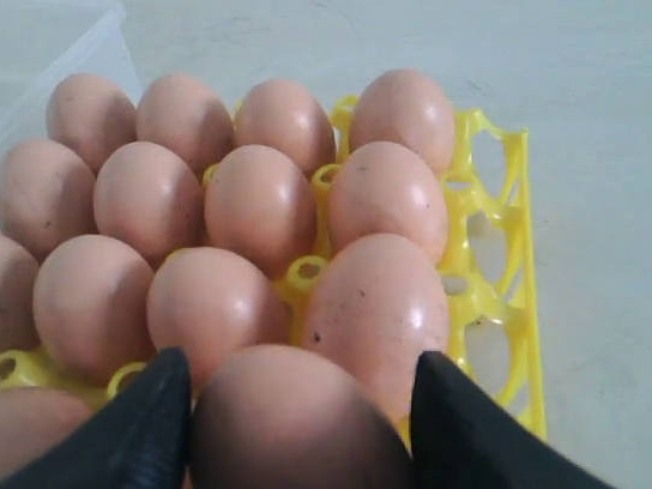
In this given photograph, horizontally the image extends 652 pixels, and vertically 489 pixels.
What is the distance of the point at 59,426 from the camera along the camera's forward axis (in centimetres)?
16.2

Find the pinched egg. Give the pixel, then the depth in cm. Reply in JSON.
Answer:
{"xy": [297, 451], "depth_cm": 9.5}

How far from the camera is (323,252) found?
23.4cm

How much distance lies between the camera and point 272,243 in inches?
8.61

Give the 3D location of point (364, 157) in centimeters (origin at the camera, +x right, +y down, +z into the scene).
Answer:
(1.4, -3.1, 21.2)

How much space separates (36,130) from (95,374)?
0.161 metres

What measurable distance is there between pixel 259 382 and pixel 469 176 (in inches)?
6.43

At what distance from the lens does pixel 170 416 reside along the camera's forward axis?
0.100 m

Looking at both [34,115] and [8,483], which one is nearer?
[8,483]

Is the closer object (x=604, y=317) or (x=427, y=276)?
(x=427, y=276)

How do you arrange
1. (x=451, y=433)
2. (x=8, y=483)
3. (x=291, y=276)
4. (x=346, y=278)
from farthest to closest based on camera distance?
(x=291, y=276) > (x=346, y=278) > (x=451, y=433) > (x=8, y=483)

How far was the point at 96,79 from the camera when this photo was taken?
278 mm

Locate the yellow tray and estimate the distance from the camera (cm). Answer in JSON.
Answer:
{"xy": [512, 211], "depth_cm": 24.1}

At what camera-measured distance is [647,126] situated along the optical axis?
306 millimetres

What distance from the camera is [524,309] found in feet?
0.683

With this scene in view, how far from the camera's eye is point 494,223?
24.4 cm

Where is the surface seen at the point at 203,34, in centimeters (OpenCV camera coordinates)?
(-9.0, -15.5, 43.0)

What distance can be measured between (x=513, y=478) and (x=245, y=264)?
0.133m

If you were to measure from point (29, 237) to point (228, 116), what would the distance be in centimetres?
10.2
